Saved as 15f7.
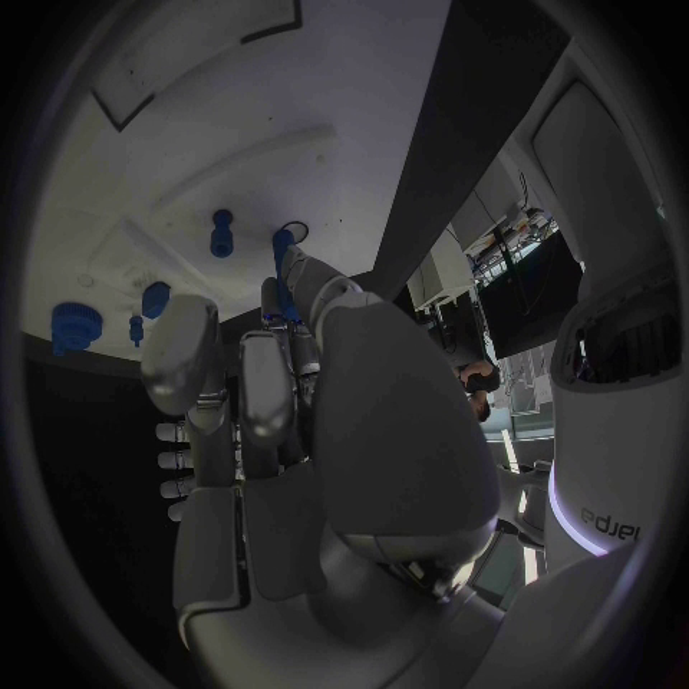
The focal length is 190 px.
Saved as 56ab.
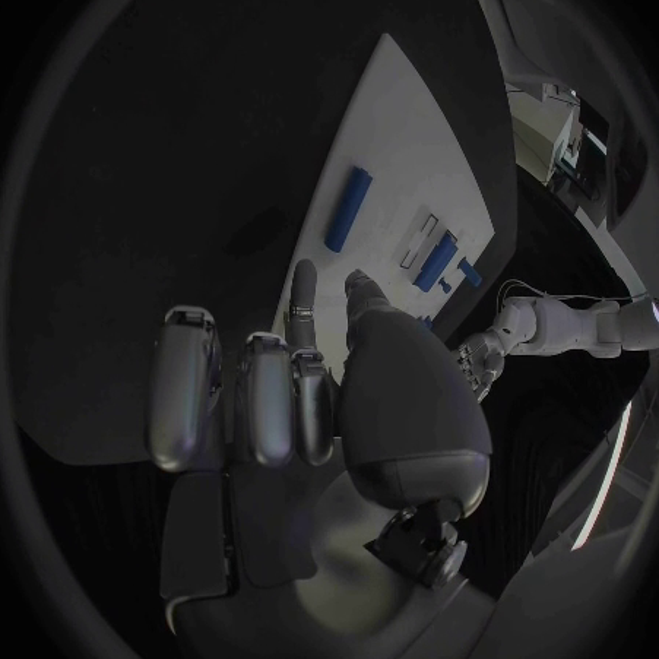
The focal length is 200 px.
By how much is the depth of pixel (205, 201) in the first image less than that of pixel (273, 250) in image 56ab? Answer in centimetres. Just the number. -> 5.8
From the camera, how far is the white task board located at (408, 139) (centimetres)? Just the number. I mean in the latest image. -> 11.9
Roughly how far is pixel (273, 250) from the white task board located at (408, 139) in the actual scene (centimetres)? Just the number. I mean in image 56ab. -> 12.7
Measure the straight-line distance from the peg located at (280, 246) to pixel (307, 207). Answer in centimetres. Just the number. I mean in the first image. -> 2.8
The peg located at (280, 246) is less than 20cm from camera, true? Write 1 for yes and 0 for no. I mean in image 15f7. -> 1
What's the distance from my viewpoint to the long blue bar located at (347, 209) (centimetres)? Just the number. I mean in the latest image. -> 12.4
